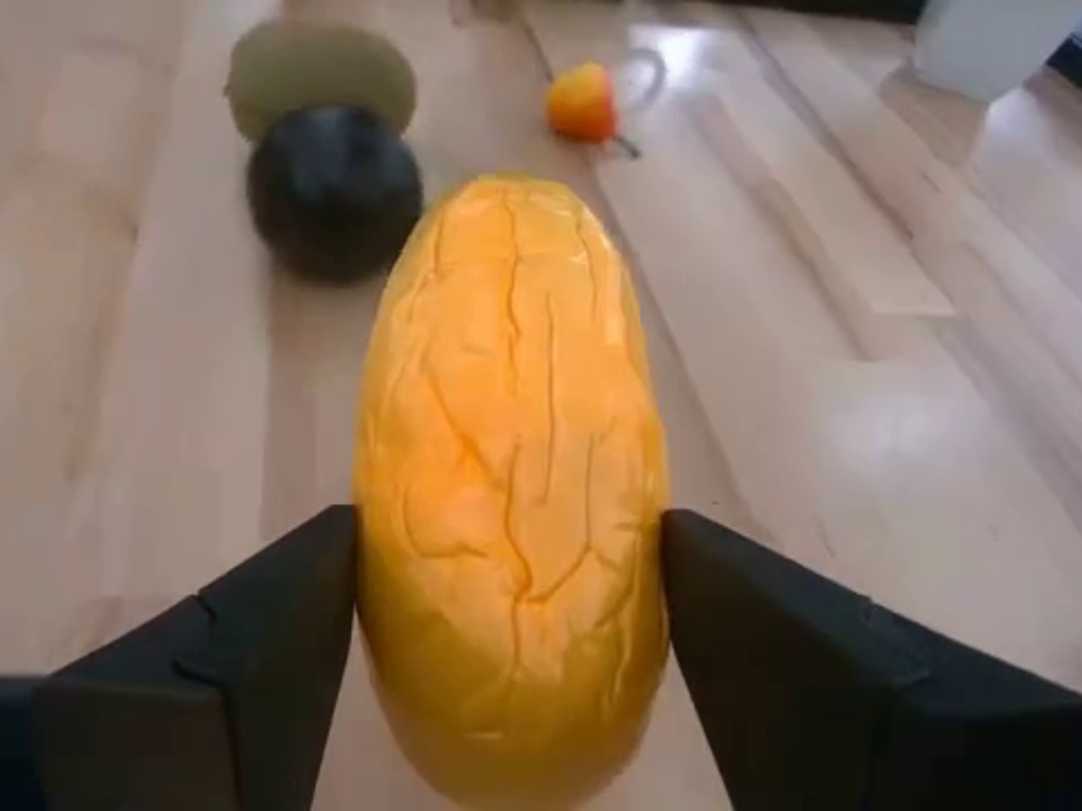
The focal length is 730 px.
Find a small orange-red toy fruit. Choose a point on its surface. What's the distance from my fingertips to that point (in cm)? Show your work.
Where the fingertips would meet: at (526, 535), depth: about 10.9 cm
Small orange-red toy fruit: at (582, 116), depth: about 32.9 cm
Ahead = object depth - fingertip depth = 32.9 - 10.9 = 22.0 cm
Right of the fingertips: about 4.7 cm
Down from the fingertips: about -15.1 cm
Total distance = sqrt(ahead^2 + right^2 + down^2) = sqrt(22.0^2 + 4.7^2 + (-15.1)^2) = 27.1 cm
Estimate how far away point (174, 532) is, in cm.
18.4
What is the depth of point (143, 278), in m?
0.241
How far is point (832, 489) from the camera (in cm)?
22.5
